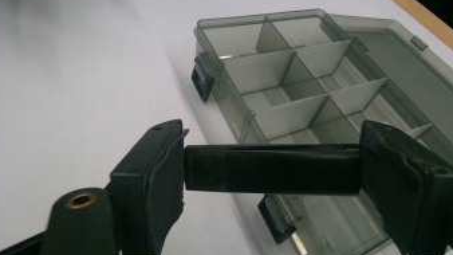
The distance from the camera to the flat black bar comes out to 8.7 centimetres.
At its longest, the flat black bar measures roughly 5.2 centimetres.
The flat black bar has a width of 1.4 centimetres.
